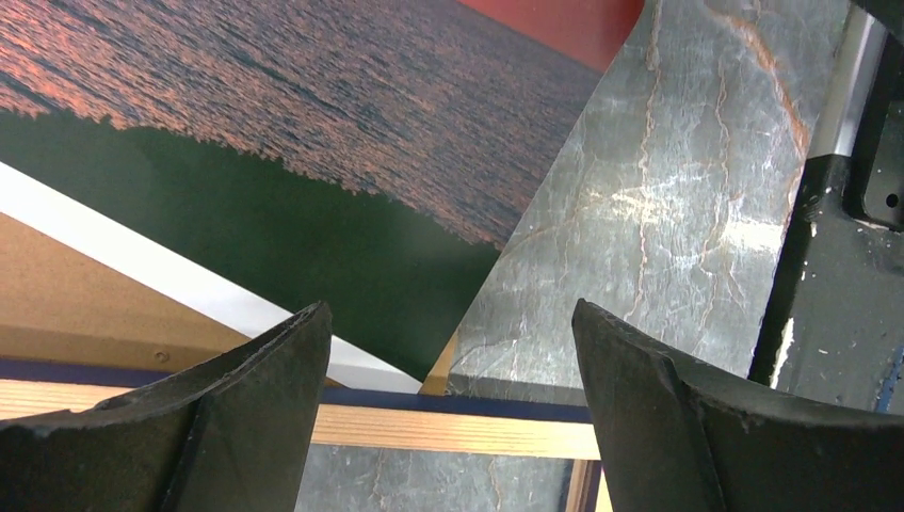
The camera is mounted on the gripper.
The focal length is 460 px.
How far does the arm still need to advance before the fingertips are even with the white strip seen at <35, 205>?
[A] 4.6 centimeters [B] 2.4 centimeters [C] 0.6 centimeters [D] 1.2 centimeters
A

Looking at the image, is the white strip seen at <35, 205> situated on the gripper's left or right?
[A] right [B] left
B

